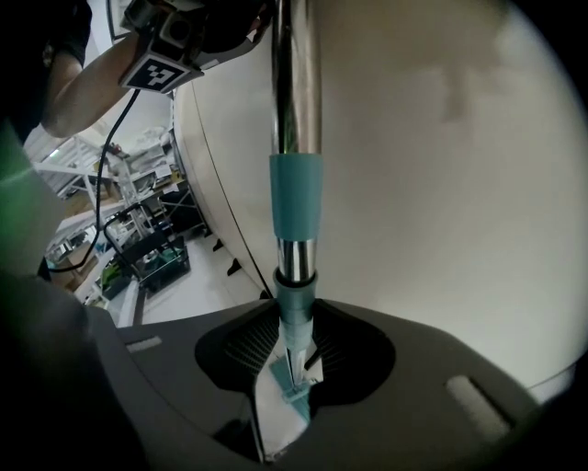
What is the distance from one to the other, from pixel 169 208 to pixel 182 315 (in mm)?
1561

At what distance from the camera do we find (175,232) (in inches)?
68.79

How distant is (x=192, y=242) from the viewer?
6.105ft

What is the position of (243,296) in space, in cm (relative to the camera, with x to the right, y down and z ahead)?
(-37.1, 47.0, 92.6)

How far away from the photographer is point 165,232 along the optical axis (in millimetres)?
2198

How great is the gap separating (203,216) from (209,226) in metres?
0.18

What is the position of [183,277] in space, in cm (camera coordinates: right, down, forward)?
(-118.2, 47.6, 119.6)

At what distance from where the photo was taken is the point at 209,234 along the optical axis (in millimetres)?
1960

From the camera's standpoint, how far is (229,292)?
3.213 feet

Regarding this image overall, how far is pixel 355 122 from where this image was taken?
0.366ft

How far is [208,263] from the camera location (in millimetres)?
1341

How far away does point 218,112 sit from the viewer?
0.820 feet

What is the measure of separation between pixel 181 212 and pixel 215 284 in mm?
1377

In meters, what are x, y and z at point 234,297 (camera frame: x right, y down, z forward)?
(-0.447, 0.487, 0.931)

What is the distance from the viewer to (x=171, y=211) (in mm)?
1604
